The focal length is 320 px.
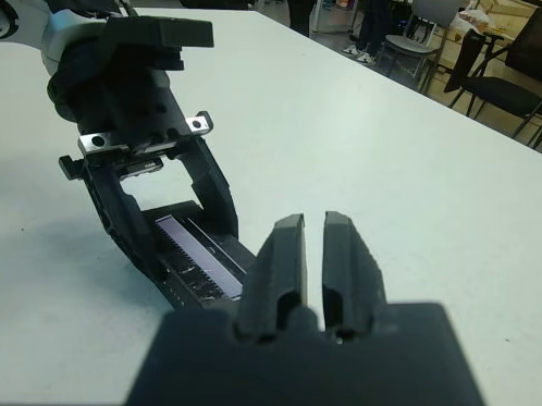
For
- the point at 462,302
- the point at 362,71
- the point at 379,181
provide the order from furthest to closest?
1. the point at 362,71
2. the point at 379,181
3. the point at 462,302

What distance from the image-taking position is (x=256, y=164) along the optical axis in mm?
325

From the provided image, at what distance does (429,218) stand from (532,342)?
0.421 ft

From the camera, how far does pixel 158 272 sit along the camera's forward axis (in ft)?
0.619

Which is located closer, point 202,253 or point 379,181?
point 202,253

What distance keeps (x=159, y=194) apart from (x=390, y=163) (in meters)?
0.239

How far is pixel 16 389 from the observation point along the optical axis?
16.1 cm

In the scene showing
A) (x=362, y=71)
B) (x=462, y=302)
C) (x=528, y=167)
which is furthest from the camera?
(x=362, y=71)

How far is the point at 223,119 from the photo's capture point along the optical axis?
38.5 cm

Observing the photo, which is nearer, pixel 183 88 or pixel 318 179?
pixel 318 179

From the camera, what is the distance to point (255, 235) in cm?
25.2

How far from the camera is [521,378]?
176 millimetres

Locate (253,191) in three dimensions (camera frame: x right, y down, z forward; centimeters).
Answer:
(-1.5, -1.0, 29.3)

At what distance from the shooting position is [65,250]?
0.226 metres

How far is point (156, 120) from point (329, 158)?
0.657 ft

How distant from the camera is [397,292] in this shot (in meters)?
0.221

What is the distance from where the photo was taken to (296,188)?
30.3 centimetres

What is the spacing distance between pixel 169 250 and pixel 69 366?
2.95 inches

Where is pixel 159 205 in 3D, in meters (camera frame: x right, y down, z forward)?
(-0.087, 0.002, 0.269)

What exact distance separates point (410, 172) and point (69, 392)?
0.336m

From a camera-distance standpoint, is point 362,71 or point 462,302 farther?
point 362,71

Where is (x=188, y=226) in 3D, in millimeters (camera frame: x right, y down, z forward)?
(-52, 16, 216)

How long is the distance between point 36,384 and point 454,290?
0.860 feet
